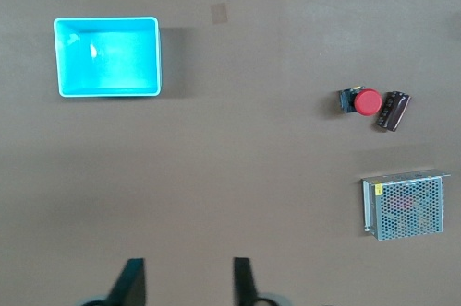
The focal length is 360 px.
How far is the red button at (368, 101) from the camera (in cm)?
50.7
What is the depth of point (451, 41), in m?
0.567
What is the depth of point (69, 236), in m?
0.616
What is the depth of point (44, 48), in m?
0.560
